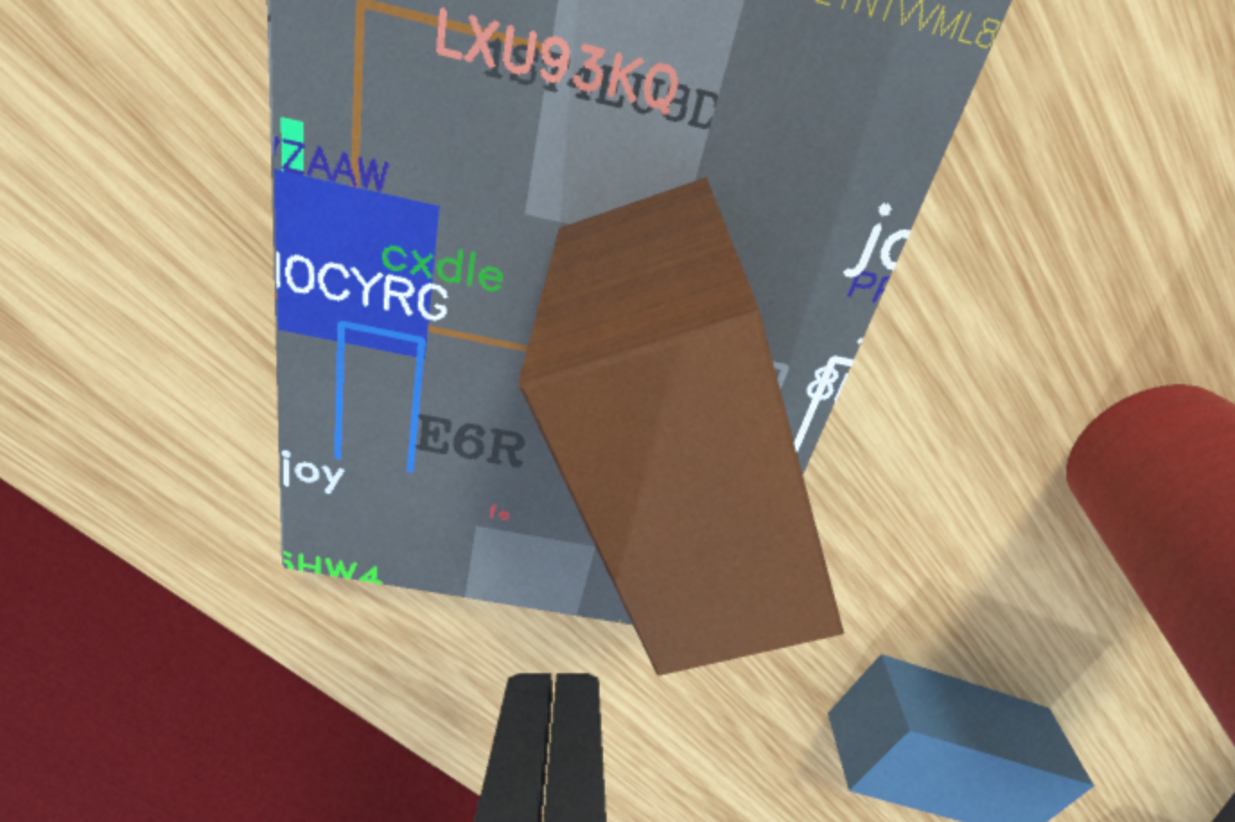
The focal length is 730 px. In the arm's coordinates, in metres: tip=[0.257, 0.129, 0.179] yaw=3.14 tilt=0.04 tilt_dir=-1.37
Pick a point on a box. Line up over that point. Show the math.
Box: pixel (677, 433)
Going straight down, the gripper lands at: (580, 424)
Gap right in the picture: about 0.018 m
Gap up in the picture: about 0.044 m
Picture right, in the arm's axes = (cos(yaw), sin(yaw)) = (cos(3.14), sin(3.14)) = (-1.000, 0.002)
Picture up, in the arm's axes = (-sin(yaw), cos(yaw)) = (-0.002, -1.000)
Move = gap right * picture right + gap up * picture up = 0.018 * (-1.000, 0.002) + 0.044 * (-0.002, -1.000) = (-0.018, -0.044) m
New position = tip + move = (0.257, 0.129) + (-0.018, -0.044) = (0.239, 0.085) m
Distance to move = sqrt((-0.018)^2 + (-0.044)^2) = 0.048 m
Lined up before the move (within 0.02 m)? 0.048 >= 0.02, so no
